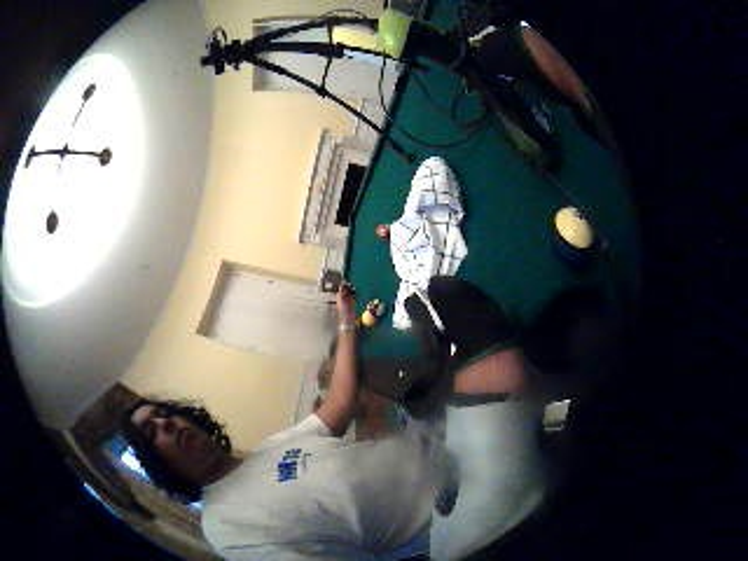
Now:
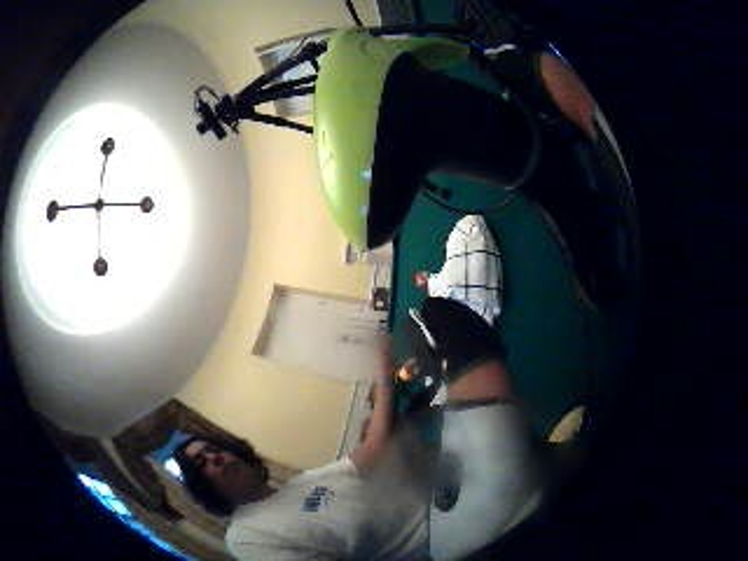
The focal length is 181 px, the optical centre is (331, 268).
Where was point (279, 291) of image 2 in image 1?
[226, 268]
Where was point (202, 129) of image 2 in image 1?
[205, 62]
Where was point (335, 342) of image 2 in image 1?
[284, 324]
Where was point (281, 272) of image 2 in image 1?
[230, 247]
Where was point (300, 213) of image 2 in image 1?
[258, 188]
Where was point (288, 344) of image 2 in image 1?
[235, 324]
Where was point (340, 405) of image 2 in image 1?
[289, 386]
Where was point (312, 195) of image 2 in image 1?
[273, 171]
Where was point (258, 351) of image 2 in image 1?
[202, 332]
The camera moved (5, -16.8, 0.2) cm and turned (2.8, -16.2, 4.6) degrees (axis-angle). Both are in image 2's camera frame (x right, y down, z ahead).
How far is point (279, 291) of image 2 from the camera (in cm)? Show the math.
In image 1: (226, 268)
Lens distortion: too large to triangulate
Estimated depth ≈ 341.7 cm
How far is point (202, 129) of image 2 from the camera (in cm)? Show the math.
In image 1: (205, 62)
Lens distortion: too large to triangulate
Estimated depth ≈ 38.3 cm
